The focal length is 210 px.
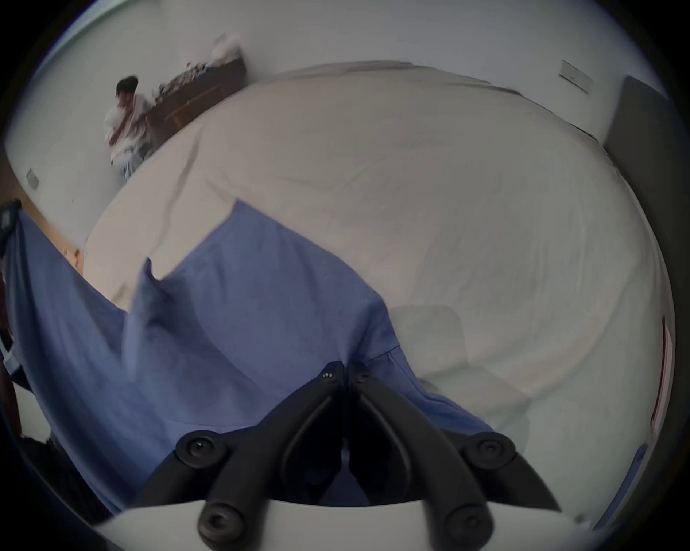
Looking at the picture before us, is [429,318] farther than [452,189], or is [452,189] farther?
[452,189]

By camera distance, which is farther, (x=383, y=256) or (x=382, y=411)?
(x=383, y=256)

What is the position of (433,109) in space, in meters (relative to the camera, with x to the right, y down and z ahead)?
(0.165, -0.310, 0.283)

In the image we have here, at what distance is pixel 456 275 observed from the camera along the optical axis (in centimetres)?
14.0

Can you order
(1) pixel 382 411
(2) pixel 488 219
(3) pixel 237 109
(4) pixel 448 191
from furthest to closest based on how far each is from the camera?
1. (3) pixel 237 109
2. (4) pixel 448 191
3. (2) pixel 488 219
4. (1) pixel 382 411

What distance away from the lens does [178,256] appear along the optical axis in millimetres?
194

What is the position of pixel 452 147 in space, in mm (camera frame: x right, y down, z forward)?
(141, -168, 215)

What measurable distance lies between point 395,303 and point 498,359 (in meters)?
0.085

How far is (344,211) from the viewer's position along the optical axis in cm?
18.2

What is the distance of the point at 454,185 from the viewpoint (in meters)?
0.182

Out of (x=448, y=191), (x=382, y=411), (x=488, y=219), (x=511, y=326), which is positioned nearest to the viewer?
(x=382, y=411)

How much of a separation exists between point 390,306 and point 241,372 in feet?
0.423

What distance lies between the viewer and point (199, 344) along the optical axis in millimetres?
157

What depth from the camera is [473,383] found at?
0.105m

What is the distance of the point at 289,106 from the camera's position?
374mm

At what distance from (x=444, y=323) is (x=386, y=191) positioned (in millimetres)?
131

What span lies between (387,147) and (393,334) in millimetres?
221

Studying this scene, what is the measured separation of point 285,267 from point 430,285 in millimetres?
112

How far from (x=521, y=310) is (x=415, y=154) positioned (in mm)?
201

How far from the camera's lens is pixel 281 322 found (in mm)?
145

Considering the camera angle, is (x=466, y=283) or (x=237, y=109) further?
(x=237, y=109)

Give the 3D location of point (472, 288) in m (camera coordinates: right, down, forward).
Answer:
(0.093, 0.009, 0.134)

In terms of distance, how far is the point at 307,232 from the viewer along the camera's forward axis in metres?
0.177
